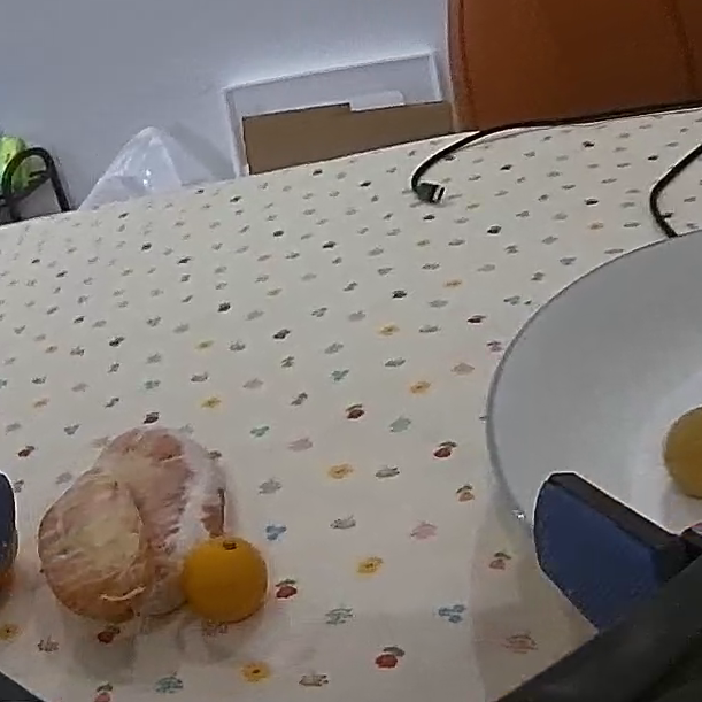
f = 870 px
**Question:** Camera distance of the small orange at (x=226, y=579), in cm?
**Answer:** 23 cm

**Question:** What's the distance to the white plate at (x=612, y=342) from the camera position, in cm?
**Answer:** 27 cm

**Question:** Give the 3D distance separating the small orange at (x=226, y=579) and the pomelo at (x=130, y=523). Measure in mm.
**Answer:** 37 mm

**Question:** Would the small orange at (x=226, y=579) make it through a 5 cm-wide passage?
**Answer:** yes

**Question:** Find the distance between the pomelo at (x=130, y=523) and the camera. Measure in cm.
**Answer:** 25 cm

